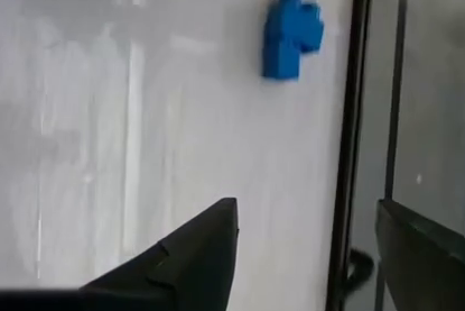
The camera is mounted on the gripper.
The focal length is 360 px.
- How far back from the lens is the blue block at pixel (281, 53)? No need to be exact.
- approximately 42 cm
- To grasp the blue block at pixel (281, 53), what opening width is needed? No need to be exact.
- approximately 4 cm
